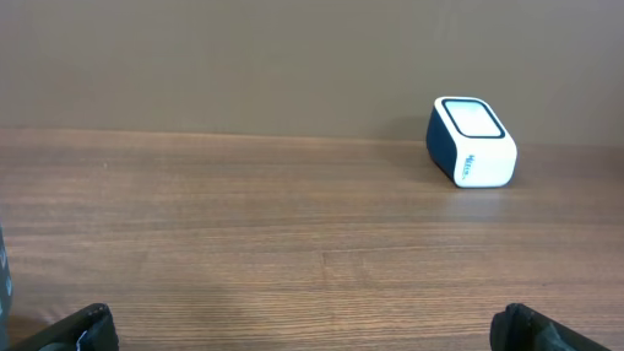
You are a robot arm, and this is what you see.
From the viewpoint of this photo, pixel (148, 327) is 29.4 cm away.
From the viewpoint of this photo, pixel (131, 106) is 57.8 cm away.
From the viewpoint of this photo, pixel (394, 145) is 63.6 cm away.
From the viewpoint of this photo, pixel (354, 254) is 39.2 cm away.
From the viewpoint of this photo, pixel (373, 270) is 37.4 cm away.
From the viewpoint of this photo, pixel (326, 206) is 46.3 cm away.
